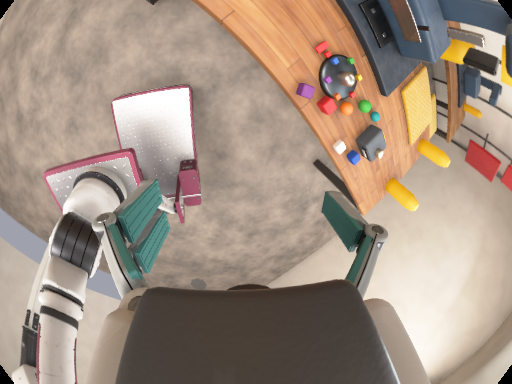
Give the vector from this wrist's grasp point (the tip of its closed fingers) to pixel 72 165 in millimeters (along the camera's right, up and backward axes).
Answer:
(-483, 80, -189)

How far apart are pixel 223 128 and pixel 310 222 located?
5.754 ft

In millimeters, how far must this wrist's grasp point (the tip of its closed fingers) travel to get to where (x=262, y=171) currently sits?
1628

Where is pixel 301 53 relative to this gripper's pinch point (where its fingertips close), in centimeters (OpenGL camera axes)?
(17.2, 50.6, -39.2)

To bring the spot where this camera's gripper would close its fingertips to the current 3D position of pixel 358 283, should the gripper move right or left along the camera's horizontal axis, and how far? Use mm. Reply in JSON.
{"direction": "right", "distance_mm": 49}

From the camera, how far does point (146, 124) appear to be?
3.188 ft

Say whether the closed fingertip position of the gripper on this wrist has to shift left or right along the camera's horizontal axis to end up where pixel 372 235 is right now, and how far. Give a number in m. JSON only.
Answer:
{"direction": "right", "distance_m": 0.071}

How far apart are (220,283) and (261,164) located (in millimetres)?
2215

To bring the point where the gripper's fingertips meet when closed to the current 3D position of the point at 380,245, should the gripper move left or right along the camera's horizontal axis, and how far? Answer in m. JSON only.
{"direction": "right", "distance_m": 0.077}

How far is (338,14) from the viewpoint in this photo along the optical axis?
0.435 meters

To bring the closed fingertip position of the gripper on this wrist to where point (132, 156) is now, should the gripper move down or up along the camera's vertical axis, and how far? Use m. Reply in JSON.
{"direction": "up", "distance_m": 0.096}

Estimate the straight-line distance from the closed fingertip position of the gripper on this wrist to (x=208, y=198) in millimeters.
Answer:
1677

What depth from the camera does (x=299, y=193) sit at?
6.799ft

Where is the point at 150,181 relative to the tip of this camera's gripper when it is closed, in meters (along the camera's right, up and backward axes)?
(-0.062, 0.016, 0.021)

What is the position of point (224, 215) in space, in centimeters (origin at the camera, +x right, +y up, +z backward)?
(-33.3, -24.9, -193.7)

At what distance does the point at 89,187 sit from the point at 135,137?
0.866 meters

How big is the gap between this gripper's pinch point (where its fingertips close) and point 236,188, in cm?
165.3

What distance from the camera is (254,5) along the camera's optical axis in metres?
0.382

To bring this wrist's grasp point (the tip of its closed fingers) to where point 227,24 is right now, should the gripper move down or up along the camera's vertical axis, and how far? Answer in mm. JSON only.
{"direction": "up", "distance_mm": 532}

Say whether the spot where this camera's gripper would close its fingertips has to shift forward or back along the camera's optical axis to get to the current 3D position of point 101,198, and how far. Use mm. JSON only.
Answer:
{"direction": "forward", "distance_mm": 187}
